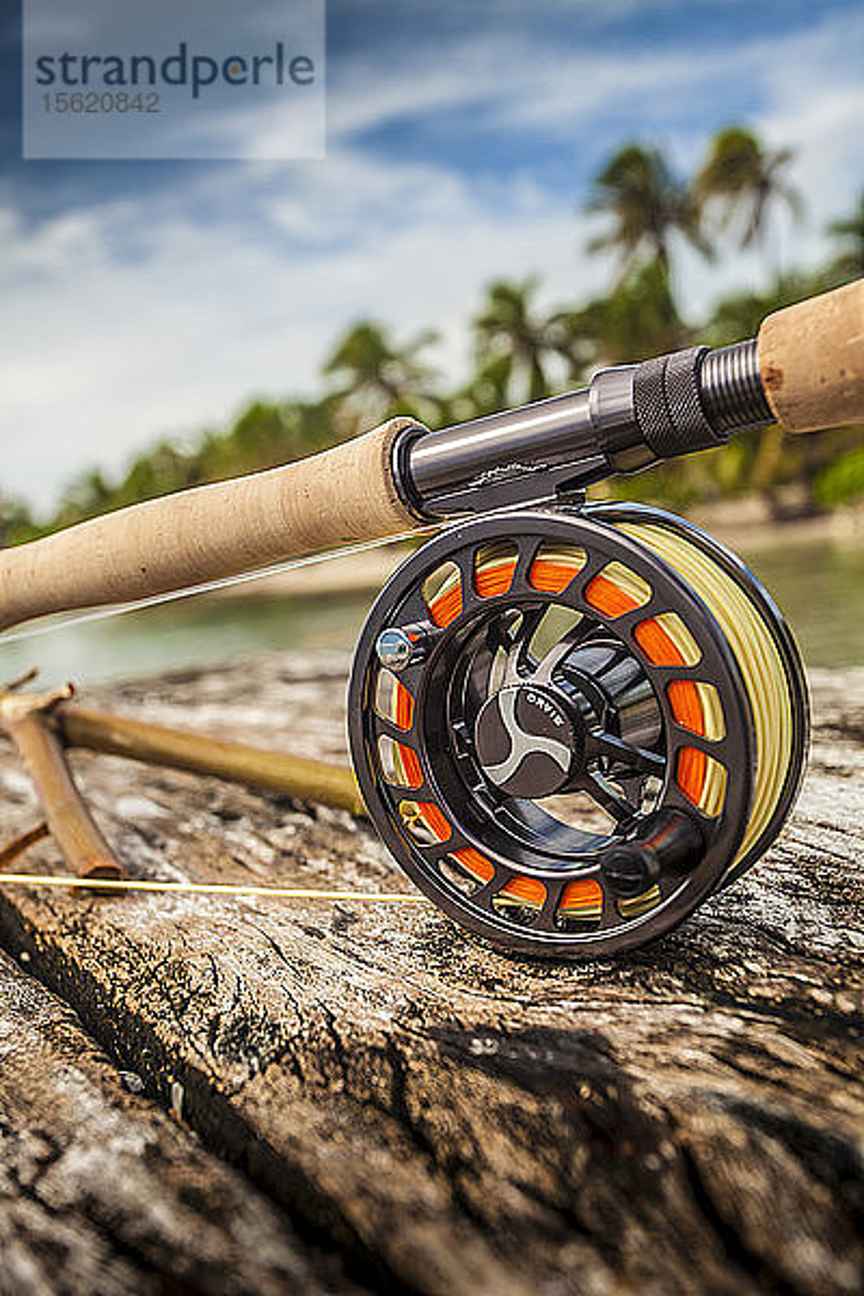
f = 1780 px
What's the reel frame's width? In centimeters, please. 10.1
Compute the depth of the black reel at x=575, y=722 in camera coordinates. In centimeters, please. 38.8
